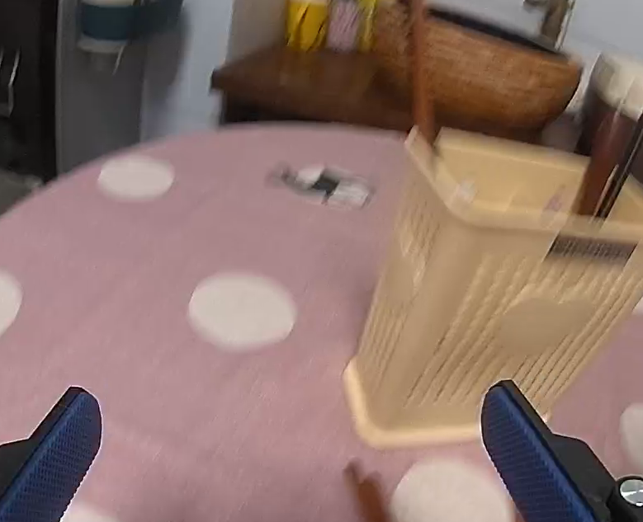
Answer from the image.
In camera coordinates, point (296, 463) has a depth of 0.250 m.
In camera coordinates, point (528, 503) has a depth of 0.086 m.
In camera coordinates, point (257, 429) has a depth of 0.262 m.
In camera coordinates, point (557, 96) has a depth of 0.708 m.
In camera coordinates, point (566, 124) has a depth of 0.909 m.
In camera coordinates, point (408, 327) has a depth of 0.226 m.
